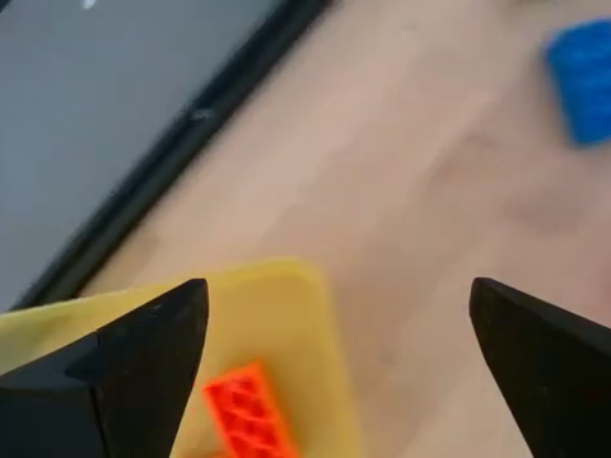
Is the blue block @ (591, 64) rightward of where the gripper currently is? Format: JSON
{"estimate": true}
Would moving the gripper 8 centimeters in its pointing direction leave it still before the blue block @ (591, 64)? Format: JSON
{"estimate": true}
